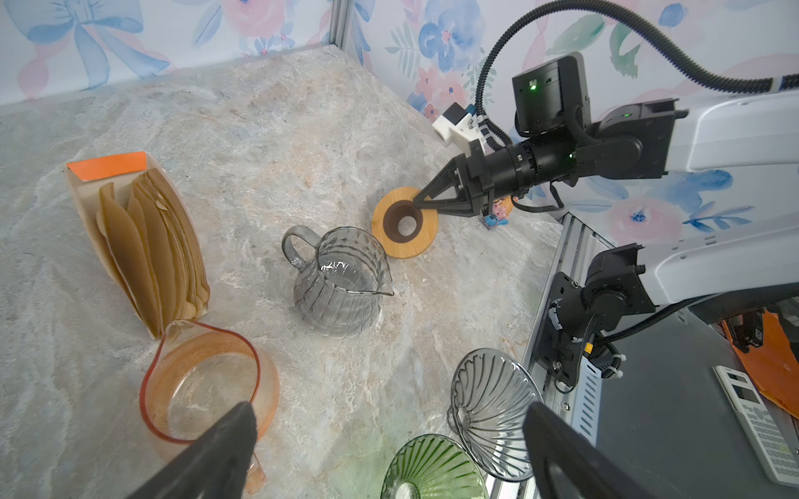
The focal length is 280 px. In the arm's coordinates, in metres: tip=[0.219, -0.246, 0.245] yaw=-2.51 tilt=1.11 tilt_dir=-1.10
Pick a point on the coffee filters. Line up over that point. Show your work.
Coffee filters: pixel (129, 255)
Spot straight below the gripper: (318, 452)
Gap right in the image ≈ -0.185 m
Gap up in the image ≈ 0.128 m
Image right, in the arm's axes = (cos(yaw), sin(yaw)) = (cos(-2.51), sin(-2.51)) = (-0.807, -0.590)
Image up, in the arm's axes = (-sin(yaw), cos(yaw)) = (0.590, -0.807)
Move = gap right · image right + gap up · image up = -0.185 · (-0.807, -0.590) + 0.128 · (0.590, -0.807) = (0.225, 0.006) m
Target = tip + move = (0.219, -0.246) + (0.225, 0.006) = (0.444, -0.240) m
Distance to move = √(0.225² + 0.006²) = 0.225 m
Already lined up (within 0.02 m)? 0.225 ≥ 0.02, so no
